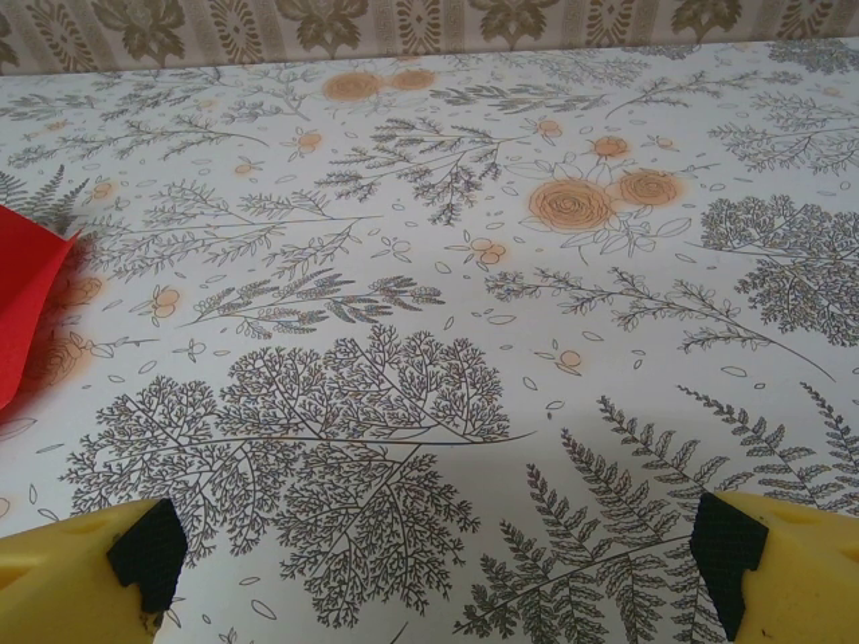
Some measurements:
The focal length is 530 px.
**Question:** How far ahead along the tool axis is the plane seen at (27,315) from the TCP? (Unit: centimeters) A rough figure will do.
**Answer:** 13 cm

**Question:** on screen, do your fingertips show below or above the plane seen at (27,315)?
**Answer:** below

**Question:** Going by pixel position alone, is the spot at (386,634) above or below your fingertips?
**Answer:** below

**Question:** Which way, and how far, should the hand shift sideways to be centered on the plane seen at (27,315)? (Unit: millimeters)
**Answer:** left 170 mm

